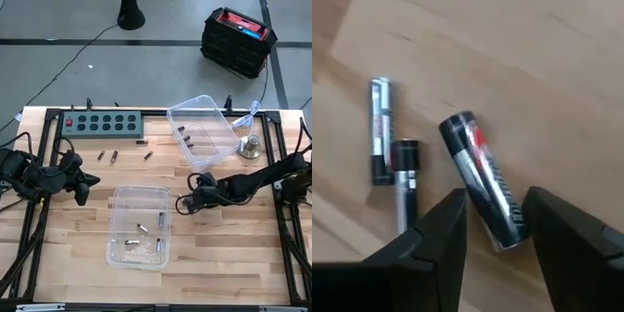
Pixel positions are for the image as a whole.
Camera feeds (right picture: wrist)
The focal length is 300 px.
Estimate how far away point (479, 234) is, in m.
0.114
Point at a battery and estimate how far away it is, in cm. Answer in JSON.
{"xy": [484, 180], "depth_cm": 10.6}
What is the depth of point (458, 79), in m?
0.116
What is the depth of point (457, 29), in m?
0.117
